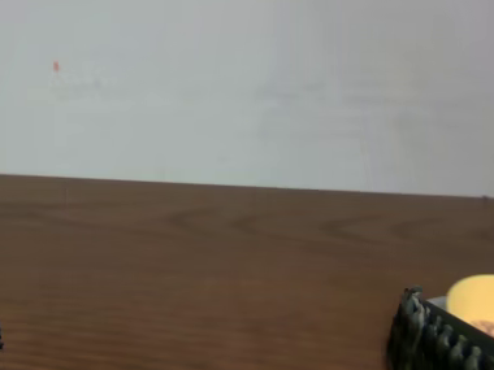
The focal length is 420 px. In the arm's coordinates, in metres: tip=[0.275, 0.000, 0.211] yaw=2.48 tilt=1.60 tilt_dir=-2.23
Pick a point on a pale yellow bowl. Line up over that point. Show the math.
Pale yellow bowl: at (493, 297)
Spot straight below the gripper: below the image
Gap right in the image ≈ 0.237 m
Gap up in the image ≈ 0.185 m
Image right, in the arm's axes = (cos(yaw), sin(yaw)) = (cos(2.48), sin(2.48)) = (-0.789, 0.614)
Image up, in the arm's axes = (-sin(yaw), cos(yaw)) = (-0.614, -0.789)
Move = gap right × image right + gap up × image up = 0.237 × (-0.789, 0.614) + 0.185 × (-0.614, -0.789) = (-0.301, 0.000) m
New position = tip + move = (0.275, 0.000) + (-0.301, 0.000) = (-0.026, 0.000) m
Distance to move = √((-0.301)² + 0.000²) = 0.301 m
Lined up before the move (within 0.02 m)? 0.301 ≥ 0.02, so no
